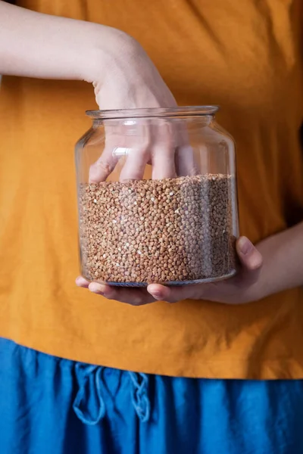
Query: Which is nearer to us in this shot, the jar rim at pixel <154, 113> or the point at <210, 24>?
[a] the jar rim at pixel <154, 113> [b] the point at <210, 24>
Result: [a]
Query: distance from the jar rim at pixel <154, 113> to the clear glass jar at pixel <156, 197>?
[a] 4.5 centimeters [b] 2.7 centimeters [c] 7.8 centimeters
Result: [c]
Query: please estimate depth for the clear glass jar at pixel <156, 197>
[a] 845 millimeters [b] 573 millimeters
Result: [a]
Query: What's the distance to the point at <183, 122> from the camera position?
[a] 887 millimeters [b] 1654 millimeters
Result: [a]
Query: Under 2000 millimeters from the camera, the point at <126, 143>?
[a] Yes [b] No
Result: [a]
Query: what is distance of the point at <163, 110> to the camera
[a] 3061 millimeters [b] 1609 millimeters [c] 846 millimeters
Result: [c]
